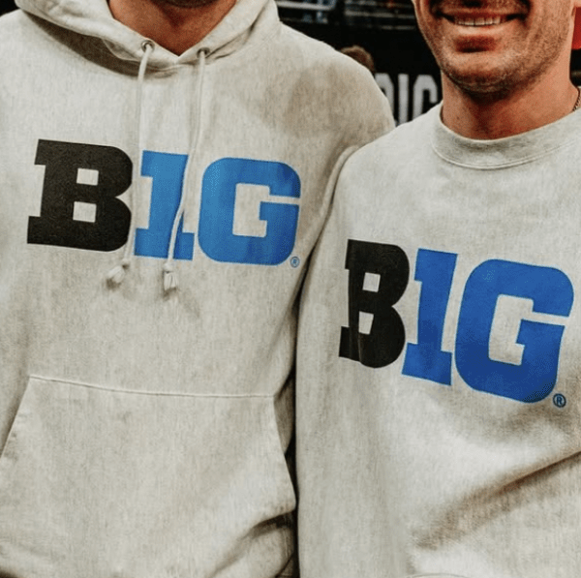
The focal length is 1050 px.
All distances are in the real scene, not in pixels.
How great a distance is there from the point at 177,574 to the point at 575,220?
68cm

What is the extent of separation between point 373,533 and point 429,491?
135mm

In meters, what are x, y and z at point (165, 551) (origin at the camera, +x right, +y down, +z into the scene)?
(-0.16, 0.34, 1.39)

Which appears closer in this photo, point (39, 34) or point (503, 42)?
point (503, 42)

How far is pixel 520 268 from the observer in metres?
1.23

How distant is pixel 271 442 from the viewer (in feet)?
4.72

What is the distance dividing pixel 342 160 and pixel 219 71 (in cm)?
22

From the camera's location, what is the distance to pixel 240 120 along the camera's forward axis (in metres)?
1.47

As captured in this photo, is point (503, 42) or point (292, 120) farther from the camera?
point (292, 120)

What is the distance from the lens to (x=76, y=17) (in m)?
1.47

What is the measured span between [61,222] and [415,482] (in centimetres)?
59

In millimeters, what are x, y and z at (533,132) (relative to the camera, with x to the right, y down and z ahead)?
(291, -188, 1262)

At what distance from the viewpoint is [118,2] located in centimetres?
153

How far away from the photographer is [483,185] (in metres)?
1.28

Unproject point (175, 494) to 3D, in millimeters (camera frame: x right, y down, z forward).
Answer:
(-150, 268, 1392)

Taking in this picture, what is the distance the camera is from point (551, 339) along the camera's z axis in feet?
3.93

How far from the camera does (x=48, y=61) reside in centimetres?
148

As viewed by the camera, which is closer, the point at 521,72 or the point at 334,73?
the point at 521,72

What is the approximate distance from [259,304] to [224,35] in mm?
386

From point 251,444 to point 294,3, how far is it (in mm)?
6313

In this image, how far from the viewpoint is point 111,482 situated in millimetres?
1399
